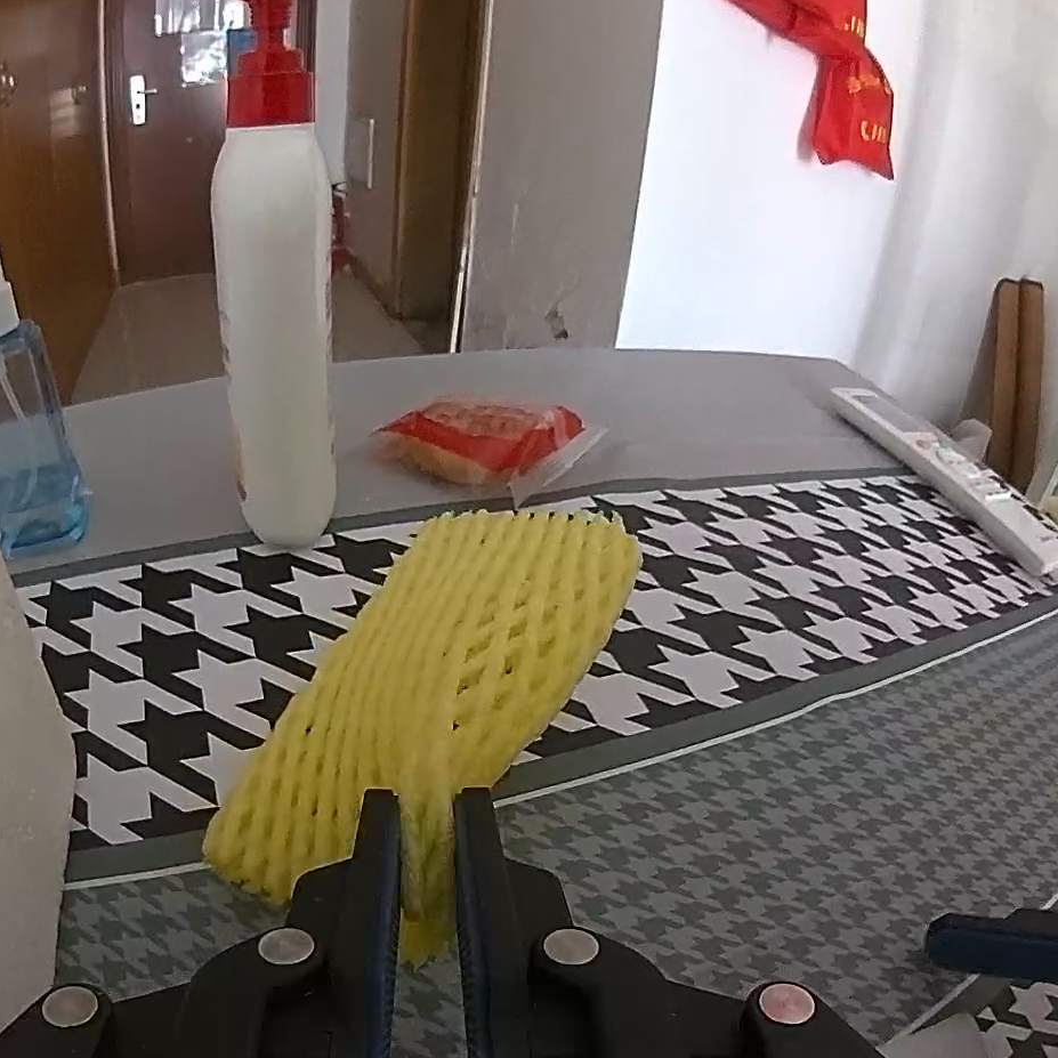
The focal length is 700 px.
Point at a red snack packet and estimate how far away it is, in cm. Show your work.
Position in the image: (483, 441)
Edges: (378, 438), (560, 450)
Apparent size = √((560 - 378)² + (450 - 438)²) = 182 px
True size ≈ 7.7 cm
Distance from the camera = focal length × true size / apparent size = 700 × 7.7 / 182 = 29.6 cm
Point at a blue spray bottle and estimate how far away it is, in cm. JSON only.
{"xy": [15, 429], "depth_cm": 21.9}
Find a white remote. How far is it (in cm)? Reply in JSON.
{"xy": [956, 486], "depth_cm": 31.0}
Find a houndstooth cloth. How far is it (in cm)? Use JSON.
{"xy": [762, 566], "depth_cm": 26.0}
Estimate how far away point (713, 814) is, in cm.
17.6
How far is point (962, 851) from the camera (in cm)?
16.2
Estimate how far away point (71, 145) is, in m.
1.924
